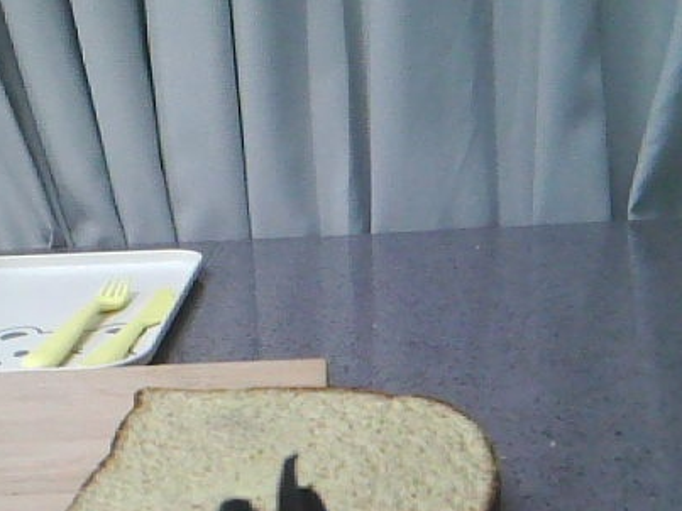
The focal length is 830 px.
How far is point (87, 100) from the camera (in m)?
0.759
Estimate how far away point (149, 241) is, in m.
0.793
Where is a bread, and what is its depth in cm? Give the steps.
Pixel: (403, 469)
Opposite edges: (81, 488), (497, 484)
Span in the image = sqrt((497 - 81)**2 + (488 - 484)**2) = 416 px
Physical span ~ 14.0 cm
Depth = focal length * physical span / span in the image = 830 * 14.0 / 416 = 27.9 cm
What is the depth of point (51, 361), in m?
0.481
